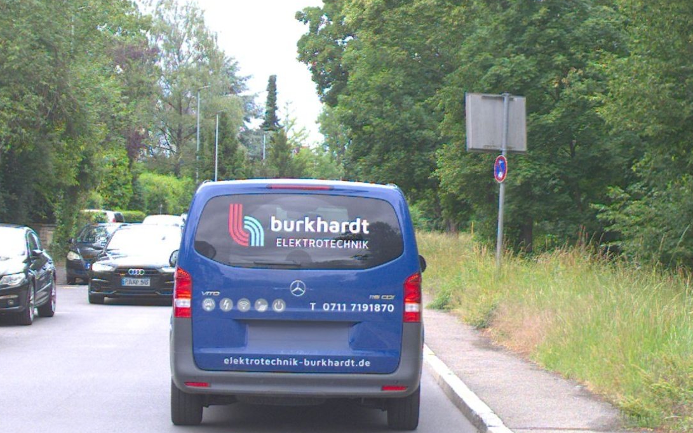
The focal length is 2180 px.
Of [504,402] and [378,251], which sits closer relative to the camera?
[378,251]

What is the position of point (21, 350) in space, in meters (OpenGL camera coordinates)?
(-3.78, -1.55, -25.28)

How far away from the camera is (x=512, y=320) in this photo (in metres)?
28.1

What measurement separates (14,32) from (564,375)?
31449 millimetres

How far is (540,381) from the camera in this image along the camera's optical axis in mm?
20885

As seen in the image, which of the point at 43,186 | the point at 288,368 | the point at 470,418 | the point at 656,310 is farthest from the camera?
the point at 43,186

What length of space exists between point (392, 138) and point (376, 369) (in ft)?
201

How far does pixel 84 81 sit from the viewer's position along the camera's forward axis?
53.2 m

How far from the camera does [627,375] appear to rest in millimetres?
19257

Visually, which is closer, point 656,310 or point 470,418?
point 470,418

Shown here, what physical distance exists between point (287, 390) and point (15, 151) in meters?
41.2

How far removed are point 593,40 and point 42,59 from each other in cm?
1422

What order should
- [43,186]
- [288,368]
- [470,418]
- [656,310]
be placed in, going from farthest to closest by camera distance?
[43,186], [656,310], [470,418], [288,368]

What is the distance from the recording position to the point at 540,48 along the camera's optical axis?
184ft

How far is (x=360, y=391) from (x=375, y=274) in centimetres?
82

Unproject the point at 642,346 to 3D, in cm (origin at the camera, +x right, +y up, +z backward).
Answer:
(261, -114, -1921)

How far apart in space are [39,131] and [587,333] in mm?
29383

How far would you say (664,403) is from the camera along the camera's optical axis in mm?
16480

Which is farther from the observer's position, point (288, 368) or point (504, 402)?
point (504, 402)

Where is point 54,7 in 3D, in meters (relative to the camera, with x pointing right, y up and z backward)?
(-7.23, 5.14, -53.98)

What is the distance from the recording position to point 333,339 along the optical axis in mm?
15024

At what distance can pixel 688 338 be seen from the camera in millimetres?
18122

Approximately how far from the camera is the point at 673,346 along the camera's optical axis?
18.6 m
